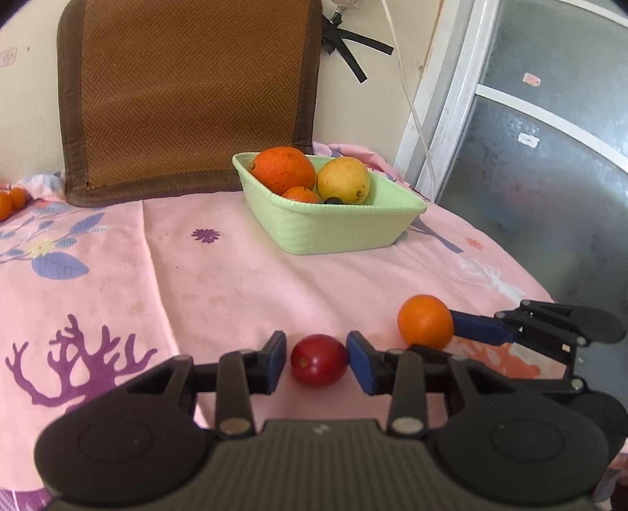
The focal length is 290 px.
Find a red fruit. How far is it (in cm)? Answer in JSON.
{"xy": [319, 359], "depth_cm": 13.1}
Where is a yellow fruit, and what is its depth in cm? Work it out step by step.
Position in the image: (343, 178)
Edge pixels: (316, 180), (370, 180)
Span in pixels = 370 − 316 = 54 px
Physical span ≈ 6.0 cm
Distance = focal length × physical span / span in pixels = 290 × 6.0 / 54 = 32.2 cm
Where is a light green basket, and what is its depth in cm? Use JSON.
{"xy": [302, 228], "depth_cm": 22.4}
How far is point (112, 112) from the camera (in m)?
0.265
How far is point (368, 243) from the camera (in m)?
0.274
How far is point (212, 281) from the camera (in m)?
0.198
